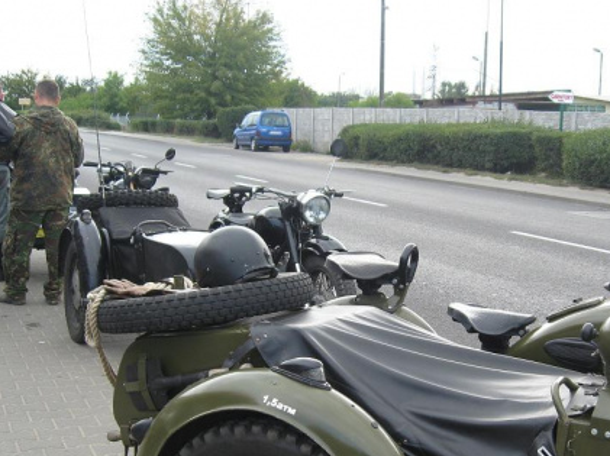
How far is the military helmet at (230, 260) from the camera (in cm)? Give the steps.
Edge pixels: (193, 265), (275, 266)
True size ≈ 31.2 cm
Size in pixels = √((275 − 193)² + (266 − 265)²) = 82 px
Focal length ≈ 920 px
Distance from the camera = focal length × true size / size in pixels = 920 × 31.2 / 82 = 350.0 cm
